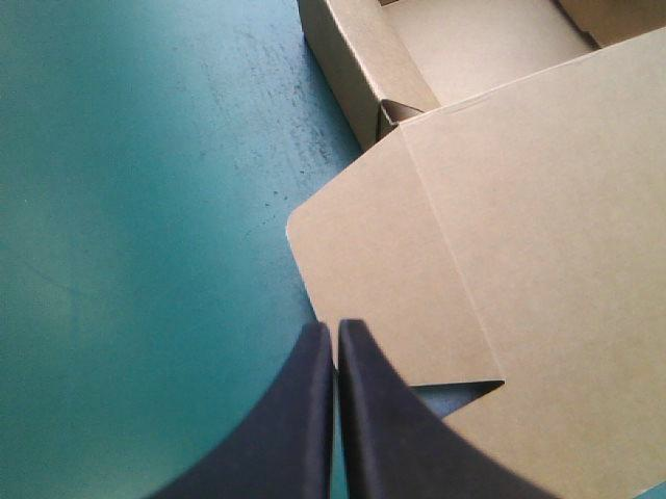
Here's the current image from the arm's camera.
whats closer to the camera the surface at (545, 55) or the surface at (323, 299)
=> surface at (323, 299)
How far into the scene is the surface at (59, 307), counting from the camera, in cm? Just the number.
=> 40.6
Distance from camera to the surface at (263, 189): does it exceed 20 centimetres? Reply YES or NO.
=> YES.
